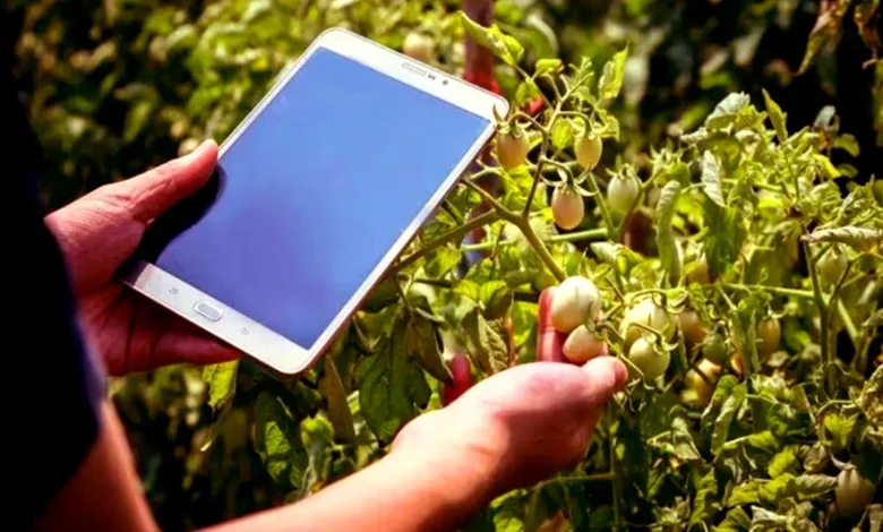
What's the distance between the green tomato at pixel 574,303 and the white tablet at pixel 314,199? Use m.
0.17m

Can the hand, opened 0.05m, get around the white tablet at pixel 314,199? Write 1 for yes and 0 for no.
0

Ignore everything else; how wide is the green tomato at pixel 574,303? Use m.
0.03m

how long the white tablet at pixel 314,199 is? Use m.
0.21m

